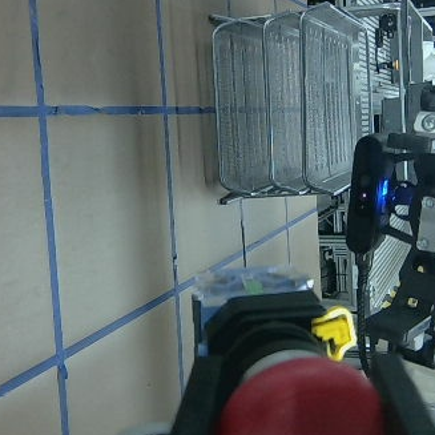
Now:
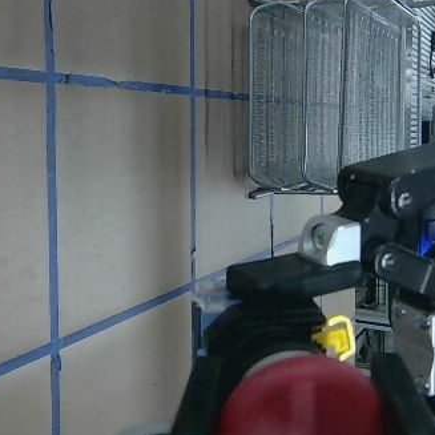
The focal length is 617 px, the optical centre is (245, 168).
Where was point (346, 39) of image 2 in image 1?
[303, 50]
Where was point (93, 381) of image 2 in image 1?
[95, 386]
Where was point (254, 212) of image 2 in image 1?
[226, 217]
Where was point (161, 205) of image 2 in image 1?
[144, 218]
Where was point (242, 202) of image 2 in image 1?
[215, 209]
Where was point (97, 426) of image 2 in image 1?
[101, 427]
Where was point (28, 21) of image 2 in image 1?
[19, 62]
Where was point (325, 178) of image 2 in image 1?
[289, 180]
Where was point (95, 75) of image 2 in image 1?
[79, 104]
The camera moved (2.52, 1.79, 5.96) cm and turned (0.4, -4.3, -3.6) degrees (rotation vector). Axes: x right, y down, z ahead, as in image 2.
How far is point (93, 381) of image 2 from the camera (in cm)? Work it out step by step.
Same point in image 1: (95, 386)
Lens distortion: small
Corrected for the turn = (95, 386) rotated by (-0.4, 4.3, 3.6) degrees = (130, 379)
Parallax in x = 130 - 93 = 37 px
Pixels from centre = 130 - 245 = -115 px
Depth = (focal length * move right - pixels from centre * move ahead) / parallax = (617 * 2.52 - (-115) * 5.96) / 37 = (1554.84 - (-685.4)) / 37 = 2240.24 / 37 = 60.5 cm
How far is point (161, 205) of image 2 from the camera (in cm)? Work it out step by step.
Same point in image 1: (144, 218)
Lens distortion: small
Corrected for the turn = (144, 218) rotated by (-0.4, 4.3, 3.6) degrees = (188, 217)
Parallax in x = 188 - 161 = 27 px
Pixels from centre = 188 - 245 = -57 px
Depth = (focal length * move right - pixels from centre * move ahead) / parallax = (617 * 2.52 - (-57) * 5.96) / 27 = (1554.84 - (-339.72)) / 27 = 1894.56 / 27 = 70.2 cm
